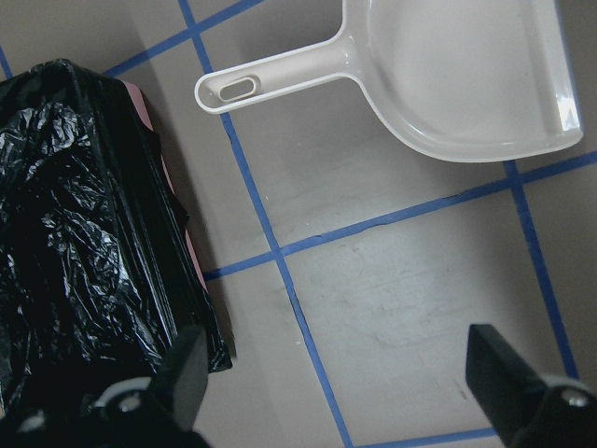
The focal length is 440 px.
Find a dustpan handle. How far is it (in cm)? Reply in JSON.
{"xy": [252, 83], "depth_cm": 34.4}
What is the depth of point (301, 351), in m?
0.478
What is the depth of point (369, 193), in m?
0.423
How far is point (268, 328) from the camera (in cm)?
48.3
